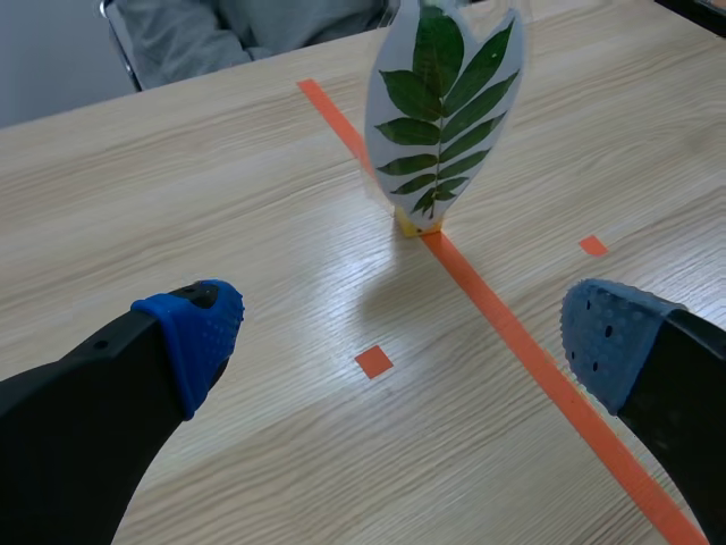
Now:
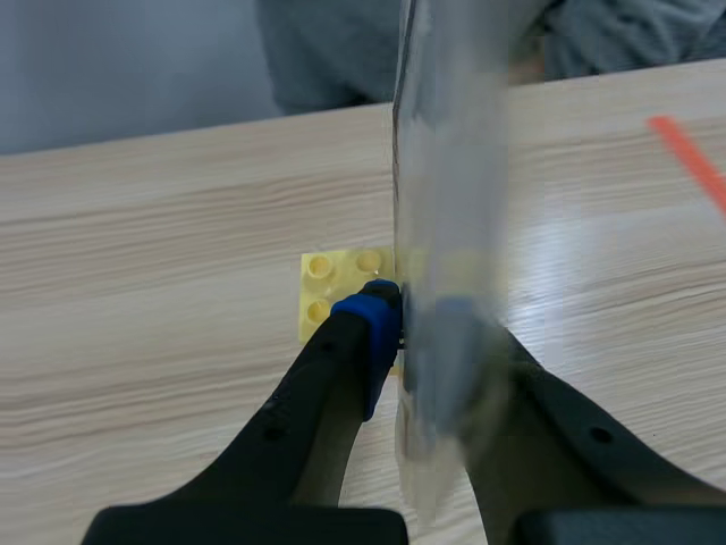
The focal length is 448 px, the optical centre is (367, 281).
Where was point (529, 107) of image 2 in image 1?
[212, 88]
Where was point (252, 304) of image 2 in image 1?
out of view
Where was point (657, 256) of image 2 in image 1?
[291, 170]
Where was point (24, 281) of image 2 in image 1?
out of view
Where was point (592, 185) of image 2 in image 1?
[253, 134]
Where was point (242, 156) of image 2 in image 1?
out of view
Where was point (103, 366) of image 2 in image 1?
out of view
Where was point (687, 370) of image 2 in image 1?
[302, 233]
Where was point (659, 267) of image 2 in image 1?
[292, 177]
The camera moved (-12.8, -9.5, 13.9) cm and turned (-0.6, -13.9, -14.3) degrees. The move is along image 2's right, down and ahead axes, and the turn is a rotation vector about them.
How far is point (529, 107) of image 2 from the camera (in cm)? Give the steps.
Same point in image 1: (212, 88)
Lens distortion: small
Corrected for the turn = (212, 88) rotated by (0.6, 13.9, 14.3) degrees = (375, 72)
Parallax in x = 375 - 529 = -154 px
Pixels from centre = 375 - 367 = 8 px
Depth = (focal length · move right - pixels from centre · move ahead) / parallax = (448 · (-12.8) - 8 · 13.9) / (-154) = (-5734.4 - 111.2) / (-154) = -5845.6 / (-154) = 38.0 cm
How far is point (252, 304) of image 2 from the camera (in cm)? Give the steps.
Same point in image 1: out of view, so can't triangulate
Estimated depth ≈ 27.9 cm
